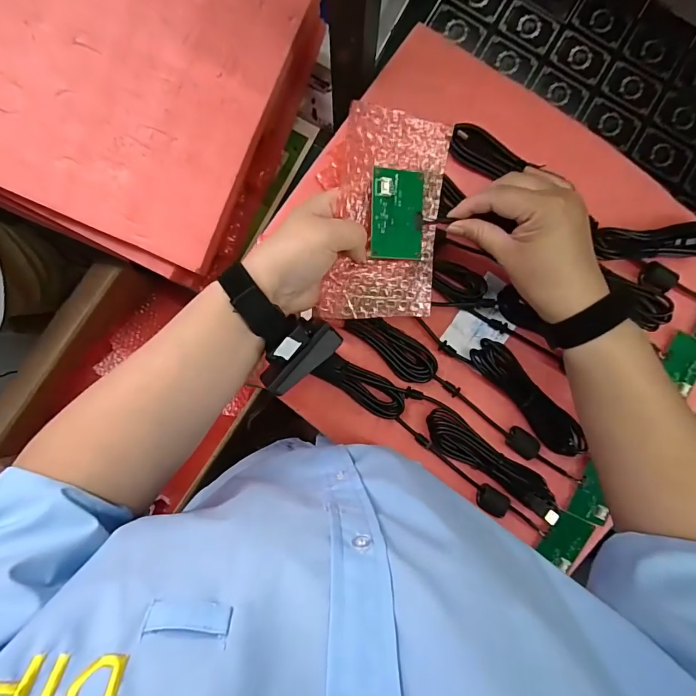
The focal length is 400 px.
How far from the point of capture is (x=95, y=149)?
476 millimetres

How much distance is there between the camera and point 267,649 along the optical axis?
6.63 inches

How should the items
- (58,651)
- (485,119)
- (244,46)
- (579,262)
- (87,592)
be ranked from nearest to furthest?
(58,651) < (87,592) < (579,262) < (485,119) < (244,46)

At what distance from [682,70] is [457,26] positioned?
0.351 metres

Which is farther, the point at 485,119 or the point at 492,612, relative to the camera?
the point at 485,119

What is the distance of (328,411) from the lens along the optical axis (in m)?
0.445

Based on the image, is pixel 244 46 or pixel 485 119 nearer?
pixel 485 119

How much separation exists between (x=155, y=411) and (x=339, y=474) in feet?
0.485

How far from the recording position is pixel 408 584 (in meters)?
0.202

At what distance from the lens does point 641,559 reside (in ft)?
0.882

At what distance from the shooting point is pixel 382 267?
1.099 feet

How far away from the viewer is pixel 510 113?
429 mm

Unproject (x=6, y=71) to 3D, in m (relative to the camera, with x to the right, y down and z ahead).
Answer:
(-0.400, -0.323, 0.467)

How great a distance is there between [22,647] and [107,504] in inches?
4.60

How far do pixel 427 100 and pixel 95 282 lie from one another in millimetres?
616

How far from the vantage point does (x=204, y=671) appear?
15.6cm

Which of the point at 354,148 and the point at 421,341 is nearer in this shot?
the point at 354,148

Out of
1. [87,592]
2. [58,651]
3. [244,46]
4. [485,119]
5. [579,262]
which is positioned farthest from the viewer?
[244,46]

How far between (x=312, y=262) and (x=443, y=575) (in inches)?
8.29

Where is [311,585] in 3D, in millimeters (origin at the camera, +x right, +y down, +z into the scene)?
(-18, 115, 193)

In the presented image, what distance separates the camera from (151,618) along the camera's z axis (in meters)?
0.169

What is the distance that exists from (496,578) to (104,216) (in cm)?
54.4

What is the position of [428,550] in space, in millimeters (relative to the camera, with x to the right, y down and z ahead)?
(45, 113, 222)
